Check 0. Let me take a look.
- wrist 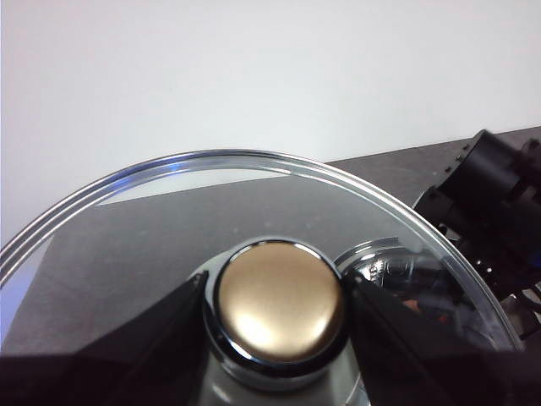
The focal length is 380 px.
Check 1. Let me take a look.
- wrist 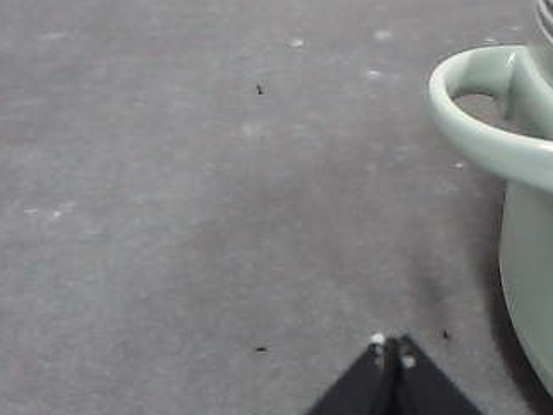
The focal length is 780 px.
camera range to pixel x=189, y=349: 31.2 centimeters
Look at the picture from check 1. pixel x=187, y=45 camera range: 59.1 centimeters
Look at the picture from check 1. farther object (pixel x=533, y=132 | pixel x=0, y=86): pixel x=0, y=86
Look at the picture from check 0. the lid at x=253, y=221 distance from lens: 77.4 centimeters
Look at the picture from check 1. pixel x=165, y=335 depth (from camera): 32.1 centimeters
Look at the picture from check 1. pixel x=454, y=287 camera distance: 32.5 centimeters
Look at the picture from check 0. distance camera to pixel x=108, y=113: 76.7 centimeters
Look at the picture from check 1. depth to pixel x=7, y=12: 67.9 centimeters
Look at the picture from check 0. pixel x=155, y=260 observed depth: 69.8 centimeters
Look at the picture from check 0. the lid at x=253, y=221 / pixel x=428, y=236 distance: 56.2 centimeters
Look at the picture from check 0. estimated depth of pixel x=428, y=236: 22.9 centimeters
